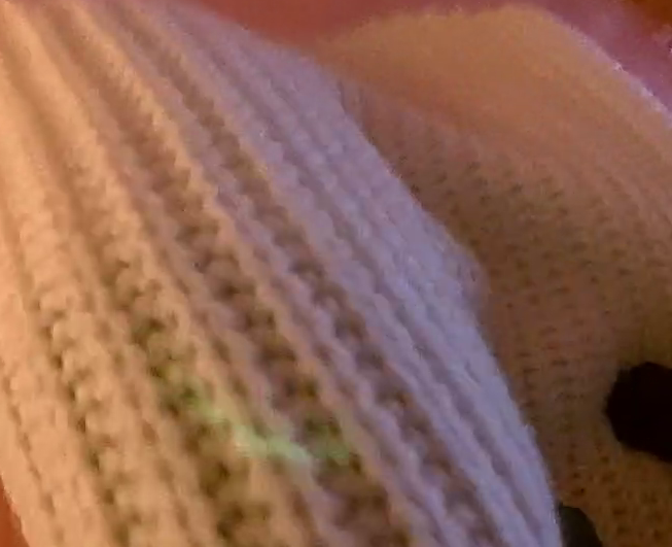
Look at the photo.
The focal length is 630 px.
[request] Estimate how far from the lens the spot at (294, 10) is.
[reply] ~33 centimeters
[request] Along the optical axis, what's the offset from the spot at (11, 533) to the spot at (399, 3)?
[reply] ~23 centimeters
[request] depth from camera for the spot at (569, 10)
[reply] ~53 centimeters
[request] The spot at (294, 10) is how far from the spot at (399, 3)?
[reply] ~9 centimeters
